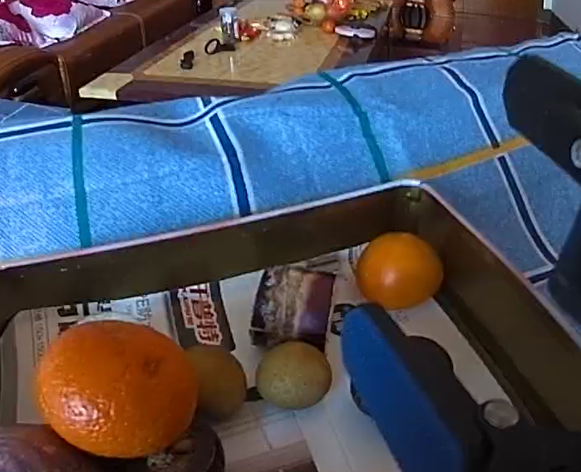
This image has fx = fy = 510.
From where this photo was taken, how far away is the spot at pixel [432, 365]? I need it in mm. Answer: 93 mm
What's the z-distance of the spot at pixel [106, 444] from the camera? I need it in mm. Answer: 126 mm
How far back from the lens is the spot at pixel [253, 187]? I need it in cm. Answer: 25.0 cm
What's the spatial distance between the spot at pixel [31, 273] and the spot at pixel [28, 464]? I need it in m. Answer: 0.096 m
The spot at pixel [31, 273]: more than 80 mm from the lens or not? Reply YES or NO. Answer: YES
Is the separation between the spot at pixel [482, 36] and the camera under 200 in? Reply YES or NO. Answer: YES
